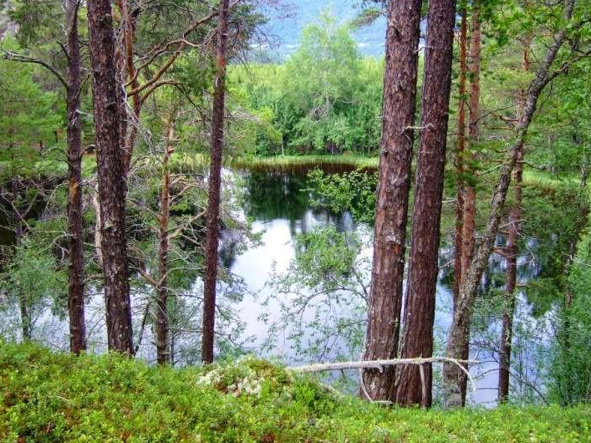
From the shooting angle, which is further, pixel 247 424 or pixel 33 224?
pixel 33 224

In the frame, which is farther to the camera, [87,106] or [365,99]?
[365,99]

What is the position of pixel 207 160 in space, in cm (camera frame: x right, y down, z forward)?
(-187, -131, 1005)

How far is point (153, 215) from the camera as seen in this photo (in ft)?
36.8

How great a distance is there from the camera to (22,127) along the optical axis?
18506 millimetres

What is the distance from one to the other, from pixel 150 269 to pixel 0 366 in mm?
11075

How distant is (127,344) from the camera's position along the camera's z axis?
17.5 feet

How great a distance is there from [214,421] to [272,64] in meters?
6.76

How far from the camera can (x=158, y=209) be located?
13.8 metres

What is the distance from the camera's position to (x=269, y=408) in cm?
350

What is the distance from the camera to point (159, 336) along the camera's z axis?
11.2 metres

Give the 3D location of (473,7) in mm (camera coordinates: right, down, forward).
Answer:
(1992, -2389, 5290)

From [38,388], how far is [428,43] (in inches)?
172

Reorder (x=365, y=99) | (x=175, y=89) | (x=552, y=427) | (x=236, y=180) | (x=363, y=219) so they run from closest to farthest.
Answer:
(x=552, y=427)
(x=175, y=89)
(x=363, y=219)
(x=236, y=180)
(x=365, y=99)

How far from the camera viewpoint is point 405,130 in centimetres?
456

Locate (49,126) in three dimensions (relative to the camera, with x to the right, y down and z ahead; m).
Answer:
(-10.08, -3.89, 19.38)

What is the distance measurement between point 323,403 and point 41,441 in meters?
2.10

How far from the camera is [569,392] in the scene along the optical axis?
868cm

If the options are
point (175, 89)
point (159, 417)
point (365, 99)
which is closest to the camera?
point (159, 417)

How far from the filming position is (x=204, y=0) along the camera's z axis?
866 cm

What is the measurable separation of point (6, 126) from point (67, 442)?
62.2 feet

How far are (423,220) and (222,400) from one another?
103 inches
